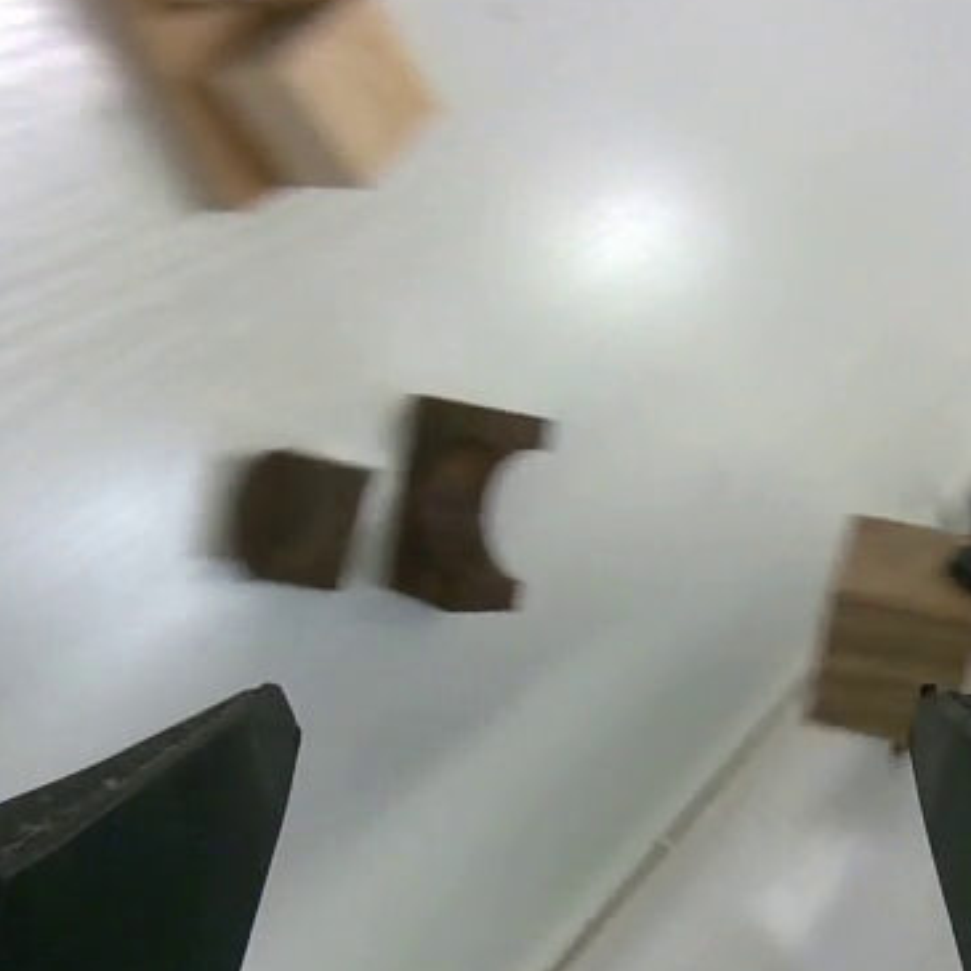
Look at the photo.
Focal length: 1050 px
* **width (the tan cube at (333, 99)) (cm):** 3.9
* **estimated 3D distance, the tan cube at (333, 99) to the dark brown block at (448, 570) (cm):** 13.2
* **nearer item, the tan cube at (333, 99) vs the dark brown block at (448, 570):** tan cube
